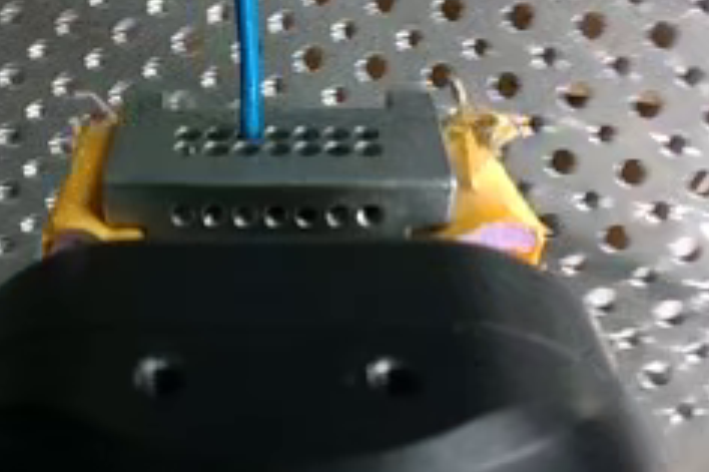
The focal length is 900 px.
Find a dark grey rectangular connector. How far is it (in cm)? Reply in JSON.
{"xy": [346, 172], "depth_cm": 12.2}
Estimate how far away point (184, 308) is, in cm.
8.5
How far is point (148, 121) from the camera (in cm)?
13.3
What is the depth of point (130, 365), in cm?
7.9
